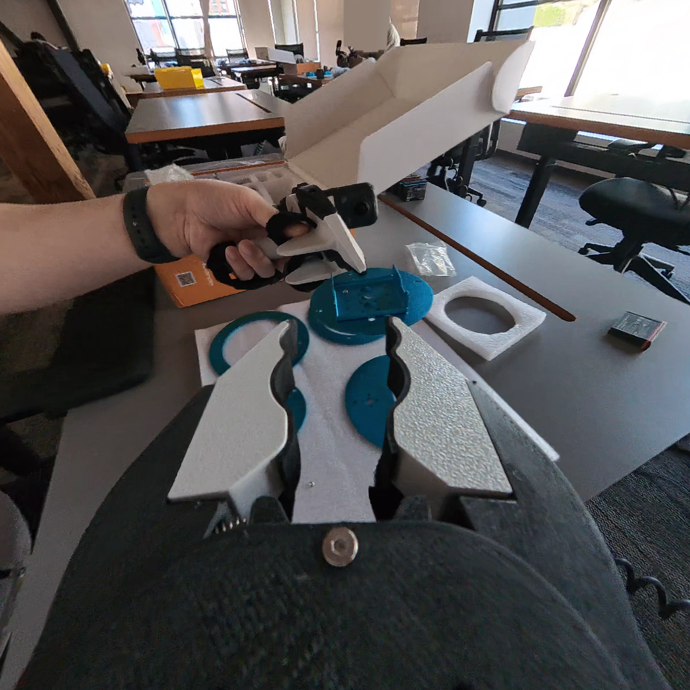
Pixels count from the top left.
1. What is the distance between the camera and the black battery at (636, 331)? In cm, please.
34.9 centimetres
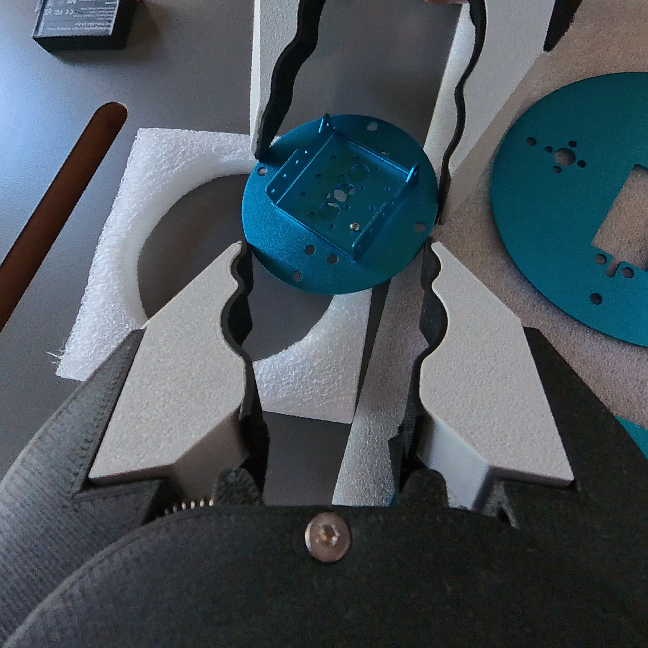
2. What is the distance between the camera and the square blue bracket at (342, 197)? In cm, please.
14.4 centimetres
